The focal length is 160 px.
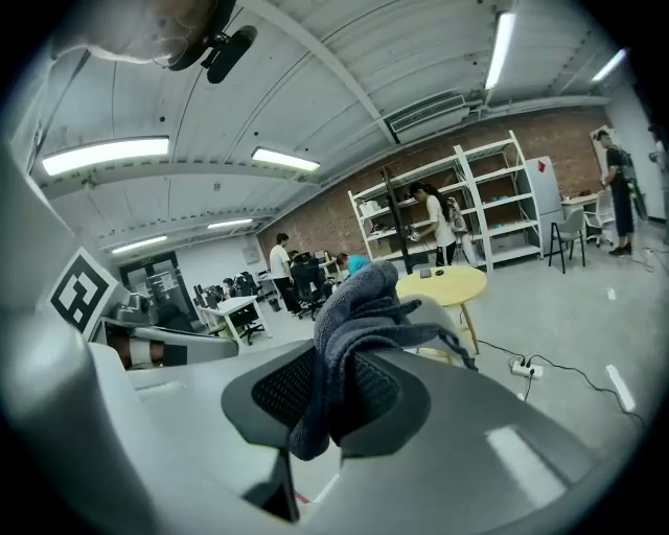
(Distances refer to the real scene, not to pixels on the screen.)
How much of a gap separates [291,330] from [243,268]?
3.910 metres

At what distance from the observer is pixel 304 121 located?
170.6 centimetres

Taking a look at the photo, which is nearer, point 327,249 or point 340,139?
point 340,139

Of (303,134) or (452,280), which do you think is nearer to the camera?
(452,280)

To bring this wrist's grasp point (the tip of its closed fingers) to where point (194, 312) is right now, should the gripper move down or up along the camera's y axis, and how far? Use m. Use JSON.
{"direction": "down", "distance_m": 1.482}

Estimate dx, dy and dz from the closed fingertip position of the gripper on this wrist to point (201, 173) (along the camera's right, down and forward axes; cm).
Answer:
(-178.3, -130.4, 151.8)

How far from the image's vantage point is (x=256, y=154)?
1.578m

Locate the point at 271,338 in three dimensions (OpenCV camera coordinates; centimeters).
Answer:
(-101.5, 122.6, 242.6)

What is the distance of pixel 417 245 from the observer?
2.922 m

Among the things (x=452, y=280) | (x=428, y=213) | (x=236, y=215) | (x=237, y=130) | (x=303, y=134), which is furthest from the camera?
(x=236, y=215)

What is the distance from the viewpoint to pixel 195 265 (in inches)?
163.69

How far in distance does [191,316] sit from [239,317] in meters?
3.252

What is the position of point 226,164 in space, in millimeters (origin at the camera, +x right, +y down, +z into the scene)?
(-1611, -1537, 1916)

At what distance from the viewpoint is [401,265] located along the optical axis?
3.248 metres

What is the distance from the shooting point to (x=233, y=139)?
1536 mm

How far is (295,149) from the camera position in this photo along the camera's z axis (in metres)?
2.305

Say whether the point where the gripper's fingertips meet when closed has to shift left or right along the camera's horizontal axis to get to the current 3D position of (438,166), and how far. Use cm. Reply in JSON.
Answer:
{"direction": "right", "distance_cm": 175.2}

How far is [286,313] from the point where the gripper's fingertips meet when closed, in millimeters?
3539

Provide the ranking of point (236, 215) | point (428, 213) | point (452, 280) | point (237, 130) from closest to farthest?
point (452, 280) → point (237, 130) → point (428, 213) → point (236, 215)

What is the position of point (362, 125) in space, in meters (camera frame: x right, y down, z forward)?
(0.501, -2.301, 2.097)

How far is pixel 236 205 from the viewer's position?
11.719ft

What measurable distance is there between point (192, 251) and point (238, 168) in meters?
3.757

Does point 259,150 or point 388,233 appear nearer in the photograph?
point 259,150

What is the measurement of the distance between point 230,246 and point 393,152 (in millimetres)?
5615

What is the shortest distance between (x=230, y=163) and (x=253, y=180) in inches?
32.11

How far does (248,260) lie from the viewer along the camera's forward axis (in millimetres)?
5505

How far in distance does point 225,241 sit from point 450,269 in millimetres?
6111
